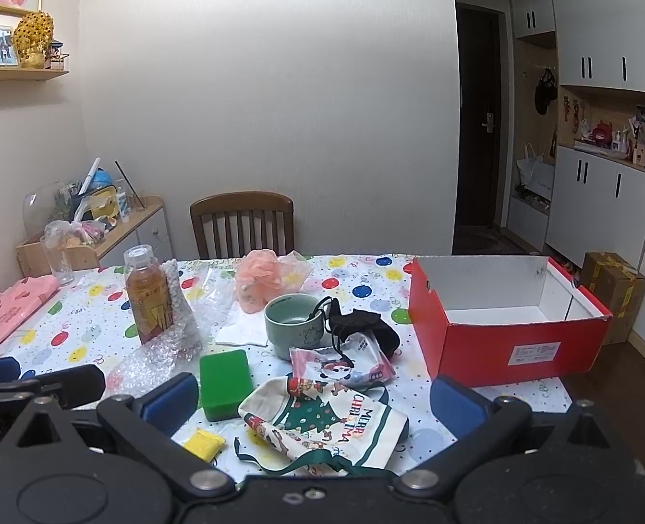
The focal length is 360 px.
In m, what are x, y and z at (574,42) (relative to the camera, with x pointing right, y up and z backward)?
(1.637, 1.488, -1.573)

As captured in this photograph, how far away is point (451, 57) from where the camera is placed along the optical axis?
47.71 inches

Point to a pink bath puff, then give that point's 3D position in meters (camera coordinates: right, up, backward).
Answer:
(259, 274), at (-0.105, -0.020, -0.595)

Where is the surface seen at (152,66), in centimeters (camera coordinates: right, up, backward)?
(-66.7, 80.3, -116.4)

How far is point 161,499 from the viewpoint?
0.154 ft

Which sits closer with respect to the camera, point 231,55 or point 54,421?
point 54,421

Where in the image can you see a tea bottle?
(149, 302)

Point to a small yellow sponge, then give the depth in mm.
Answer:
(204,443), 344 mm

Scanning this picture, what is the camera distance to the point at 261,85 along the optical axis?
1.240 metres

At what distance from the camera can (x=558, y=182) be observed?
210.0 centimetres

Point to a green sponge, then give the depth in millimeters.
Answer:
(224, 383), 417 millimeters

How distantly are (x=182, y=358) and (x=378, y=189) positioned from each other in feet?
3.694

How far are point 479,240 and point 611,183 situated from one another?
134.9cm

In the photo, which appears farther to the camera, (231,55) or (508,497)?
(231,55)

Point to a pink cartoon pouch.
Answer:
(341, 365)

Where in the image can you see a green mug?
[295, 324]

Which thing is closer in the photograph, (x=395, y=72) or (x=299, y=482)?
(x=299, y=482)

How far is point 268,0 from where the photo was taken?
3.600 ft

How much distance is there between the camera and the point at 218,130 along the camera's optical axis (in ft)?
4.268

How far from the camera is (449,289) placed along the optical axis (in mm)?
581

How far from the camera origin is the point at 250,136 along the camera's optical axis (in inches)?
51.89

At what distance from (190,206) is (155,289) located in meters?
1.008

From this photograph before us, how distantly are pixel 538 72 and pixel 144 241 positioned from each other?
316.6 centimetres
